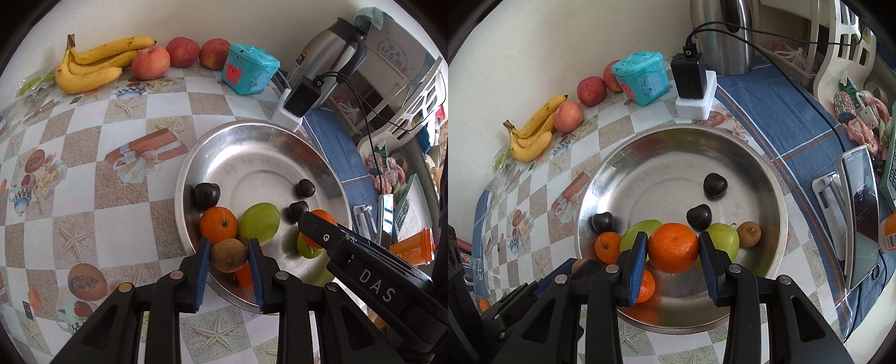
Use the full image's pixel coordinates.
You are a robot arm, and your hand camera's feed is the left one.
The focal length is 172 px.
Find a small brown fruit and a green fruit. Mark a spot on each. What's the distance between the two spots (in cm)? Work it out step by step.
Small brown fruit: pixel (228, 255), depth: about 11.1 cm
Green fruit: pixel (259, 223), depth: about 15.7 cm
Gap in the image plane: about 3.3 cm
Depth gap = 15.7 - 11.1 = 4.6 cm
Distance = sqrt(gap in the image plane^2 + depth gap^2) = sqrt(3.3^2 + 4.6^2) = 5.7 cm
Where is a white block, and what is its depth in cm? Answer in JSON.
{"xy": [283, 115], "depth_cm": 25.6}
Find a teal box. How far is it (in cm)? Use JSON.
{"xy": [249, 68], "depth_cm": 22.5}
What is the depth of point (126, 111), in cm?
19.7
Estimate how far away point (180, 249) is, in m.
0.160
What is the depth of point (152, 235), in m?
0.157
